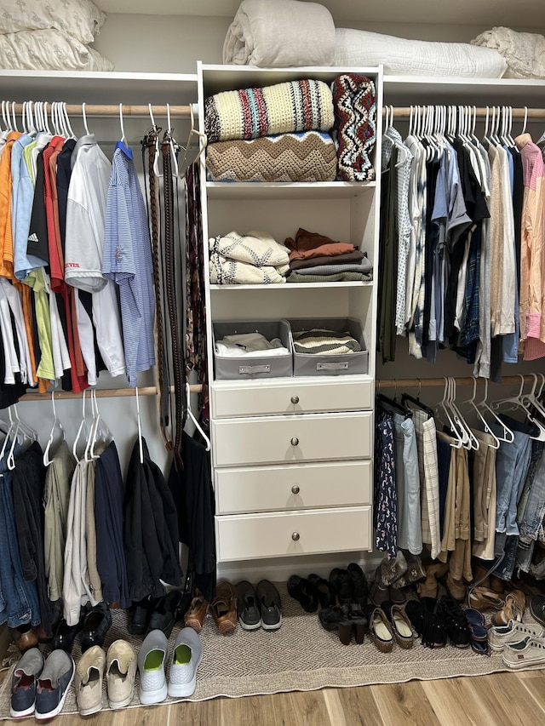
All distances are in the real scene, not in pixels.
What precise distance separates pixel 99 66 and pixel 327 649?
2340 millimetres

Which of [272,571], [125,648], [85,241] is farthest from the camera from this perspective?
[272,571]

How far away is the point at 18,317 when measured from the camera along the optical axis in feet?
5.70

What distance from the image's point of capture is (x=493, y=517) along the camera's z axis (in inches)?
83.7

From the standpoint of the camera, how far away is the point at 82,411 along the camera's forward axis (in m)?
2.27

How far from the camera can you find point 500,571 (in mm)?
2236

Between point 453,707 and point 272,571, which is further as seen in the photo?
point 272,571

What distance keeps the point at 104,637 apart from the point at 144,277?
56.9 inches

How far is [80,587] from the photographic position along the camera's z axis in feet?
6.50

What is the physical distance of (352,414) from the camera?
2029 millimetres

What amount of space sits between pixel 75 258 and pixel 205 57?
106 centimetres

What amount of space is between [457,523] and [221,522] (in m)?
0.95

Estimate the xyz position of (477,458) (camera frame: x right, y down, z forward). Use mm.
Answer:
(830, 386, 2143)

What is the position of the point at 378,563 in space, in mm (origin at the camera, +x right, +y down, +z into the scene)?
(514, 970, 2564)

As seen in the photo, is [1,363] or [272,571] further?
[272,571]

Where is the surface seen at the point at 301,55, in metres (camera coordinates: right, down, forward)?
(0.10, -1.03, 1.77)

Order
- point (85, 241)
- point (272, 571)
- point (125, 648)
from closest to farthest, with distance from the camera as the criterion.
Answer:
point (85, 241)
point (125, 648)
point (272, 571)

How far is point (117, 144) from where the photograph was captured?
172 centimetres

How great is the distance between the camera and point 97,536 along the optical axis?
1964 mm

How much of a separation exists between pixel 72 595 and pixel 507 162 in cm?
222

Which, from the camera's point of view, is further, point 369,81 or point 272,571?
point 272,571

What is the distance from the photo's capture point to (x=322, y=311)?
233 centimetres

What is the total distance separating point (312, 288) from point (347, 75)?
31.3 inches
